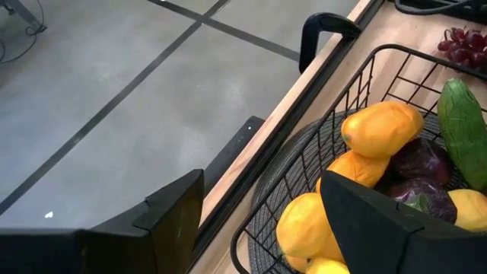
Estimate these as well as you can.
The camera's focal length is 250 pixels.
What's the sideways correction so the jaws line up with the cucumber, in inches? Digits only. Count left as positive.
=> -8.2
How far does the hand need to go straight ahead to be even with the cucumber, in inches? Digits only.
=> 5.3
